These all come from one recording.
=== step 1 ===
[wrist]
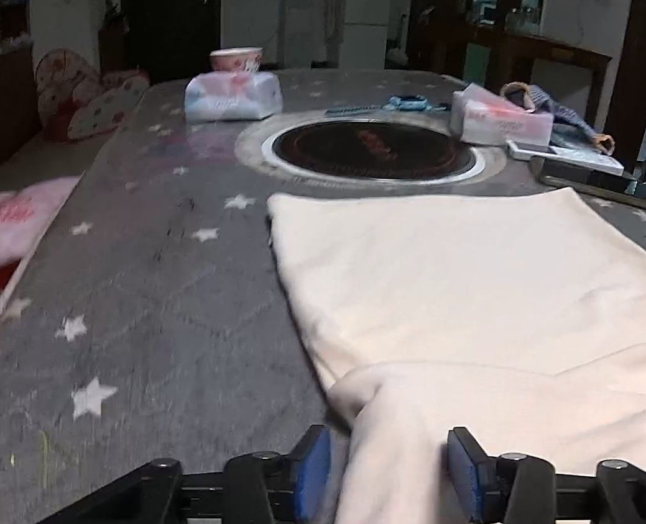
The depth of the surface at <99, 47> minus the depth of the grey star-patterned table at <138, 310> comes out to 127.6 inches.
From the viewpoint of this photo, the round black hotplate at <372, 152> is 20.1 inches away.
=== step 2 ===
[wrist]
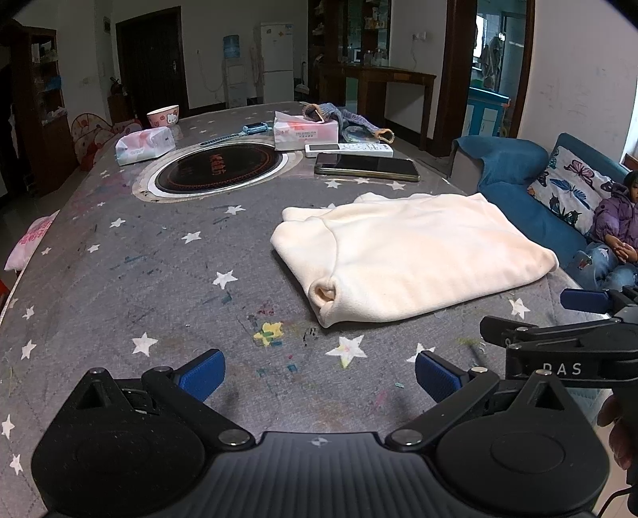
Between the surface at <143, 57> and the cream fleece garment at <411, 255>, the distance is 195.0 inches.
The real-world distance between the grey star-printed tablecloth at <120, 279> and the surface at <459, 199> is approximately 15.6 inches.
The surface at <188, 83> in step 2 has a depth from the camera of 136.0 inches.
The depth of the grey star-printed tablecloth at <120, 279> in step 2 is 10.0 inches.
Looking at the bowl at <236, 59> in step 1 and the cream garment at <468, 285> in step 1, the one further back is the bowl.
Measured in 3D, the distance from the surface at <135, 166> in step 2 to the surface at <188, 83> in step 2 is 171.5 inches.
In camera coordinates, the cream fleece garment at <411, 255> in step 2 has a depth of 9.6 inches.
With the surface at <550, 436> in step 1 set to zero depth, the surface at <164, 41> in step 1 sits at 154.2 inches.
